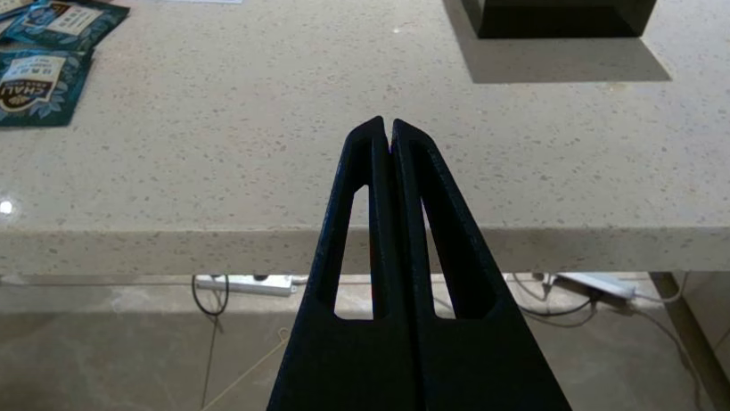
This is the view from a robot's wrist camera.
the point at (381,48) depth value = 444 mm
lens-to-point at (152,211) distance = 312 mm
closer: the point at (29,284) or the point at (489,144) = the point at (489,144)
